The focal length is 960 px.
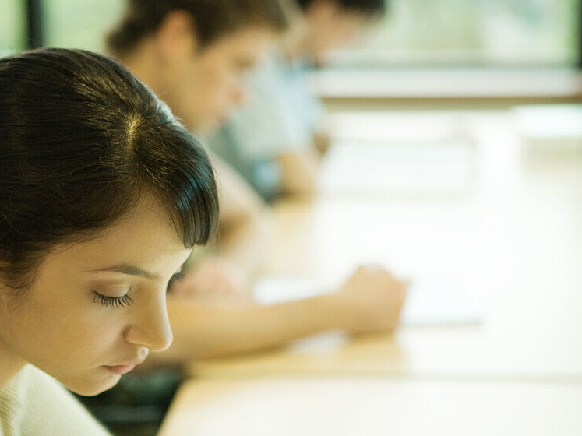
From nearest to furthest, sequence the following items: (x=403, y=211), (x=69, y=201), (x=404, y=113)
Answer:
(x=69, y=201) < (x=403, y=211) < (x=404, y=113)

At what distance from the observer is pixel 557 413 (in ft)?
3.75

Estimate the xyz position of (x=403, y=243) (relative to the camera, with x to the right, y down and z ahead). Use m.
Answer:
(0.22, 0.05, 1.90)

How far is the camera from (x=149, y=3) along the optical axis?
5.64 ft

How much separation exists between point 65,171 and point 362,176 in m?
1.80

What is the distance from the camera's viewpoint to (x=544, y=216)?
210 cm

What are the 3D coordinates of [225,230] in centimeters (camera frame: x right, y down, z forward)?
(-13, 2, 192)

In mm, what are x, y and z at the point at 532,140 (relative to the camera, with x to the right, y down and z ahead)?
(669, -215, 2698)

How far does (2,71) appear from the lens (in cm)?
72

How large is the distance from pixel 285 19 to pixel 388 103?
72.4 inches

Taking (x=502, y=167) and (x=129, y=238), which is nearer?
(x=129, y=238)

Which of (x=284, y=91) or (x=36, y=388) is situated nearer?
(x=36, y=388)

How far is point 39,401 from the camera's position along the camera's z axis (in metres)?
0.94

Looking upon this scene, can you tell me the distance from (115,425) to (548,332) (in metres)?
0.68

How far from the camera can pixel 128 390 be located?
156 centimetres

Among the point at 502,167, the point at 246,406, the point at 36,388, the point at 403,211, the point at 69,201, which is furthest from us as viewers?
the point at 502,167

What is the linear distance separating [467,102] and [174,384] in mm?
2219

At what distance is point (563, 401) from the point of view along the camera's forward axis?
1175 millimetres

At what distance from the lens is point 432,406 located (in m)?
1.15

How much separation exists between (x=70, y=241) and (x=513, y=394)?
0.68 m

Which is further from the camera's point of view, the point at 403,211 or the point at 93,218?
the point at 403,211

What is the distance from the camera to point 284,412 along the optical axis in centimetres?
114

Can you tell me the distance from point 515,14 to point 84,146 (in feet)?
10.2
